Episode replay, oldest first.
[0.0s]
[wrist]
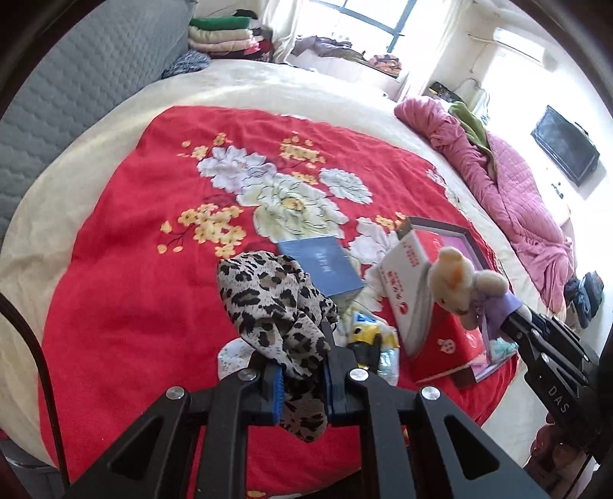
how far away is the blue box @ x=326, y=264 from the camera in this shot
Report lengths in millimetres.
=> 240 millimeters
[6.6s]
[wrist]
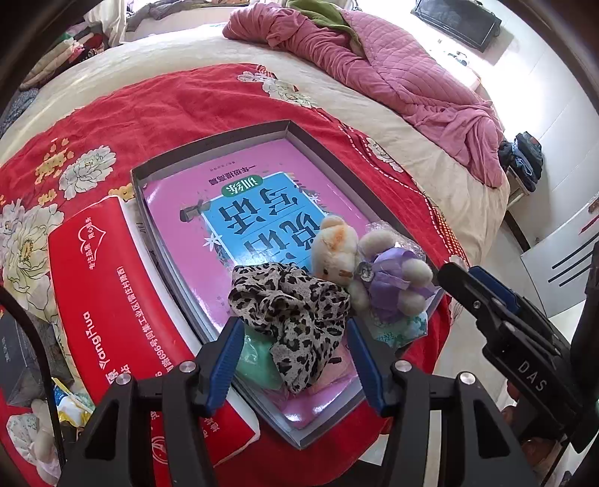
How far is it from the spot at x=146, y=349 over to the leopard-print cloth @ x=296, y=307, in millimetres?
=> 88 millimeters
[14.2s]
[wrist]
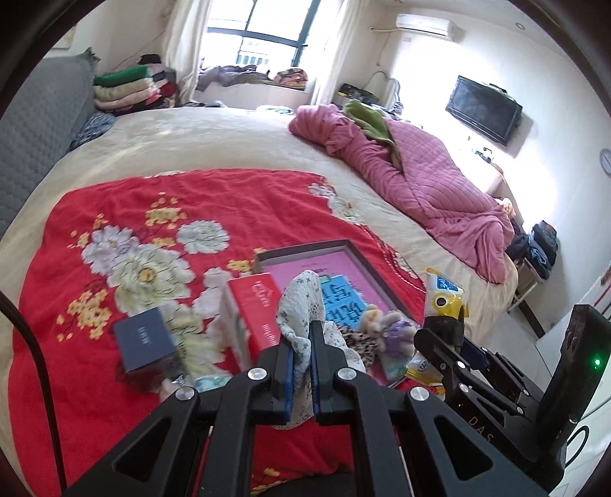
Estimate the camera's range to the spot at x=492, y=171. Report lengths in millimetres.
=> 1367 millimeters
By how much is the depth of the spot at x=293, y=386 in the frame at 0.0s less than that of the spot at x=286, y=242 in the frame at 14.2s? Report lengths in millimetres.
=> 414 millimeters
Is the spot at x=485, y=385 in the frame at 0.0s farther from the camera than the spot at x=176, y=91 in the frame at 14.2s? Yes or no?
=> no
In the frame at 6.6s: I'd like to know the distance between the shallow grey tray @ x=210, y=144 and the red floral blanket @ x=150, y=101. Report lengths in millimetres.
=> 245 millimeters
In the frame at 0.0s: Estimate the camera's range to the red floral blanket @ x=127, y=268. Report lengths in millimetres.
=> 218 millimeters
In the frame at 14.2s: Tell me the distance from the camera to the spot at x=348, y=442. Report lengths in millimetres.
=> 253 millimeters
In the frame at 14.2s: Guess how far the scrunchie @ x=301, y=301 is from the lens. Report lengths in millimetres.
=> 112 millimeters
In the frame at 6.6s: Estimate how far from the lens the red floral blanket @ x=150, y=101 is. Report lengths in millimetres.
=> 290 millimeters
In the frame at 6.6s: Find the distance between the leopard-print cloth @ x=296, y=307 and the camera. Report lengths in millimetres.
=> 135 millimeters
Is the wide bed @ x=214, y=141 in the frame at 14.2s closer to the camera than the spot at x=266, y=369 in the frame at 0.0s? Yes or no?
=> no
